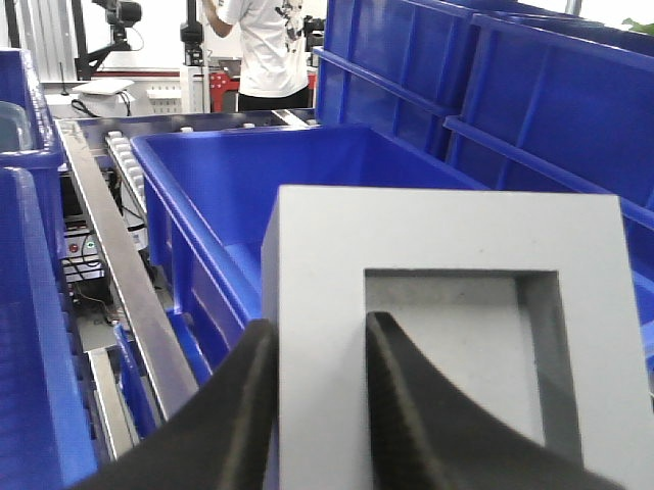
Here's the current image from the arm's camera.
The spot at (401,206) is how far from the spot at (436,466) (millimetres)? No need to be exact. Answer in JSON.
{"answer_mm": 67}
Tell me the distance from the viewpoint to the spot at (487,417). (Unit: millimetres) No need to be exact. Answer in JSON.
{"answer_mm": 75}
From the camera, how far is the spot at (86,436) (millimetres)? No need to be exact. Answer in JSON.
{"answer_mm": 254}
